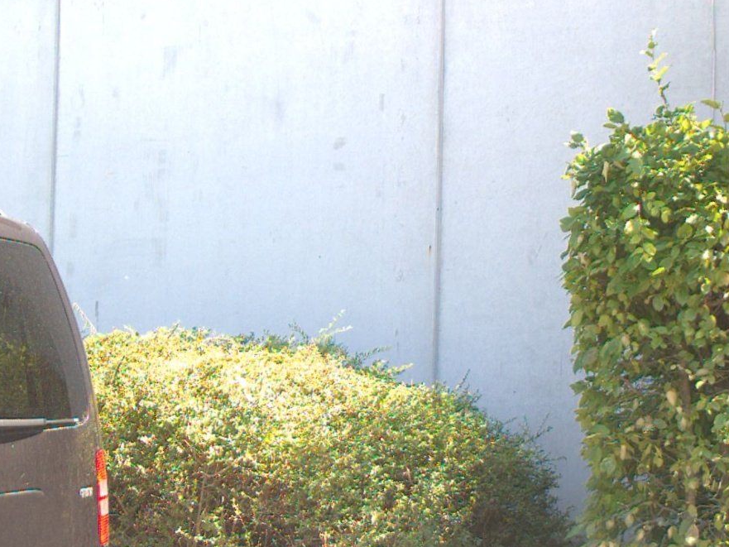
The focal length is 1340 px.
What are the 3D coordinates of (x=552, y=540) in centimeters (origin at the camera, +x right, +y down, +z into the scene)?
(87, 119, 628)

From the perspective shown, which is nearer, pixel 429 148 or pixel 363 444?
pixel 363 444

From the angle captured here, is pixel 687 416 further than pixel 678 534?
No

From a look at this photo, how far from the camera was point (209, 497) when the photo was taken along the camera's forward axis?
16.6ft

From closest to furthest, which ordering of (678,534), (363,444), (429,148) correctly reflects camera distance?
(363,444)
(678,534)
(429,148)

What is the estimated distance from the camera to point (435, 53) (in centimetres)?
757

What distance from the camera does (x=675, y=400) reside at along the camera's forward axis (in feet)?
15.1

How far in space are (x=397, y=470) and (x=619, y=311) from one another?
1077 millimetres

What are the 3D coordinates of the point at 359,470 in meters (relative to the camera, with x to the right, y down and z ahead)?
(-0.02, 0.72, 5.09)

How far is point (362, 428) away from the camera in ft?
17.1

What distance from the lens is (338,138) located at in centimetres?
781

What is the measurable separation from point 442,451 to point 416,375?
2.21 meters

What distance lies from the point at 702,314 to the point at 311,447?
152 cm

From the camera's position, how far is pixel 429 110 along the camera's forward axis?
753cm

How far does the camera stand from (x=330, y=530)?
4.96 m

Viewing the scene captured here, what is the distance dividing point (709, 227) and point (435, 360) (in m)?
3.14

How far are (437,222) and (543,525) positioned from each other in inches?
73.1

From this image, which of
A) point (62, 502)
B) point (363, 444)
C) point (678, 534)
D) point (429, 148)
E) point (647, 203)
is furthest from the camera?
point (429, 148)

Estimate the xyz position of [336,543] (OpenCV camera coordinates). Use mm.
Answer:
(-102, 936, 4851)

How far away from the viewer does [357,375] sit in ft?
21.8

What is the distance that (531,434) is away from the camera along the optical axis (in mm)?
7095

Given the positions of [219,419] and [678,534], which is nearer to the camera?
[219,419]

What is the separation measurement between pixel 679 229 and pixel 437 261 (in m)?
2.98
